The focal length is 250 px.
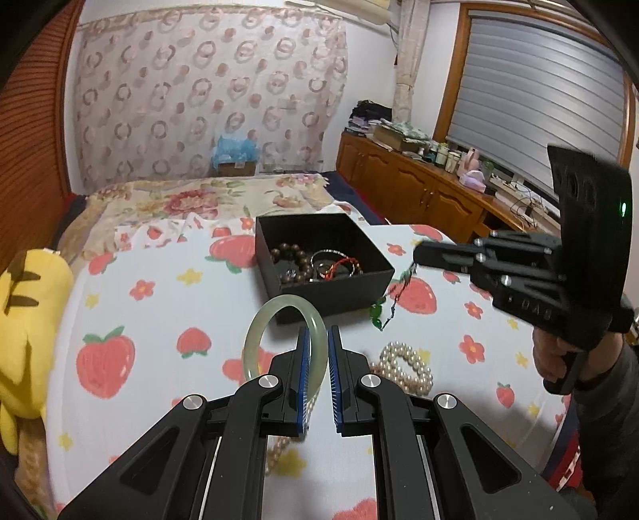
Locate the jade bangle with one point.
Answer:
[260,332]

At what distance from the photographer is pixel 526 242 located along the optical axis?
0.147 meters

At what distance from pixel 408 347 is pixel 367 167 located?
6.344ft

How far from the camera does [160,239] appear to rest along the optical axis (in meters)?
0.717

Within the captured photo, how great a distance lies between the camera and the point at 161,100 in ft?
3.987

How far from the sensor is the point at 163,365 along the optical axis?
18.3 centimetres

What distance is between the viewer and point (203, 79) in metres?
1.274

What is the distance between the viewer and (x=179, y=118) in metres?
1.388

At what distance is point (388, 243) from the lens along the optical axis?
0.414 m

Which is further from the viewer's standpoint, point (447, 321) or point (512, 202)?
point (512, 202)

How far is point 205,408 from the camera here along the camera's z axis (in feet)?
0.209

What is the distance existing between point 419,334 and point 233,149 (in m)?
1.960

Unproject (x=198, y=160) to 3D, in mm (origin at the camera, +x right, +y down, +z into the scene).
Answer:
(-993, -916, 1694)

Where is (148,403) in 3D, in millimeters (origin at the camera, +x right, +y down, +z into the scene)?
(-146, 112, 151)

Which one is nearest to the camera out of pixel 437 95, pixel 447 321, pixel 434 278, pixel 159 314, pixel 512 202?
pixel 159 314

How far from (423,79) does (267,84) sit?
1343 mm

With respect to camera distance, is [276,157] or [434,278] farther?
[276,157]

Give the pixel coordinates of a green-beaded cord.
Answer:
(389, 304)

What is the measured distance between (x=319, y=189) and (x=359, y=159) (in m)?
0.915
